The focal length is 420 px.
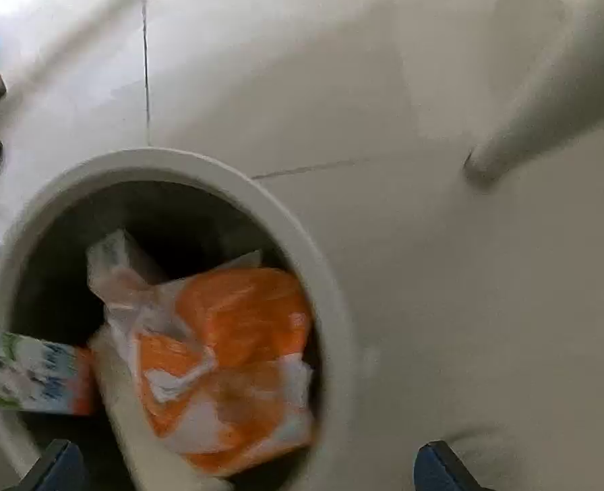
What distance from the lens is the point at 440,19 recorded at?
42.8 cm

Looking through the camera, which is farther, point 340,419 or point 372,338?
point 372,338

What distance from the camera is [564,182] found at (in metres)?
0.41

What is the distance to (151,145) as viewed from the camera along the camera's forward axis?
470 mm

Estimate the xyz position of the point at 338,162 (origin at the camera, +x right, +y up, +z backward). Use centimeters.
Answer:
(4.0, 9.0, -43.9)

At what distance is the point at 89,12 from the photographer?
1.688 feet

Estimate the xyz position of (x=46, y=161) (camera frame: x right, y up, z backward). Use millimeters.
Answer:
(-350, 135, -499)

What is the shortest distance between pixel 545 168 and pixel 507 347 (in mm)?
207

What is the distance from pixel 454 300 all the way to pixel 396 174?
14.4 cm

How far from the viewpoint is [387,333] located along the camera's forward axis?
0.42 meters

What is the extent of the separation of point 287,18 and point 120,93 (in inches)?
9.11

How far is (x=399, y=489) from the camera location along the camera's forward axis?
0.40 metres

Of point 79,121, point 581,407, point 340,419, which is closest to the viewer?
point 340,419

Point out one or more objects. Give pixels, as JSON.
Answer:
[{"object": "carton", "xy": [39, 372]}, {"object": "bin", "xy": [336, 301]}, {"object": "bag", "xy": [231, 362]}]

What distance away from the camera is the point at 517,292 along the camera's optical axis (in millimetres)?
411

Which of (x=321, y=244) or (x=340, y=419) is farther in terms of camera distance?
(x=321, y=244)

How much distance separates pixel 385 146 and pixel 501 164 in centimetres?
12.5

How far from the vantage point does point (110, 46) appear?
0.50 meters
